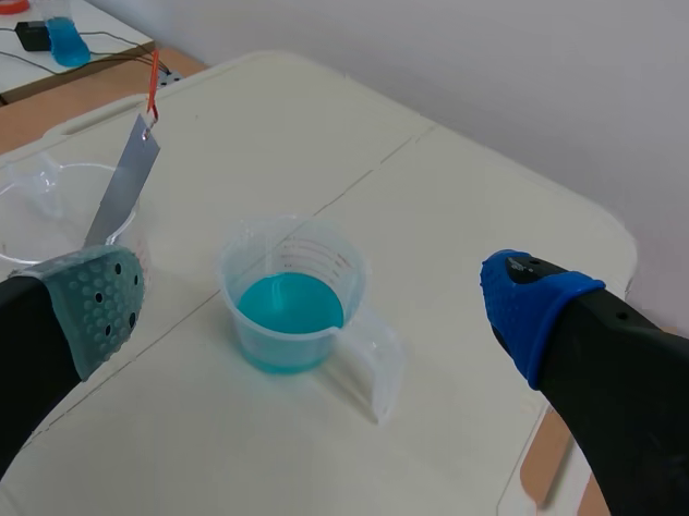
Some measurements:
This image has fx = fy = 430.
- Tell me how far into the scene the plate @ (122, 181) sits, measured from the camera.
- ~29.1cm.
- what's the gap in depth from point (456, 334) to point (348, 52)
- ~35.9cm.
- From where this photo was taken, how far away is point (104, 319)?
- ~9.7cm.
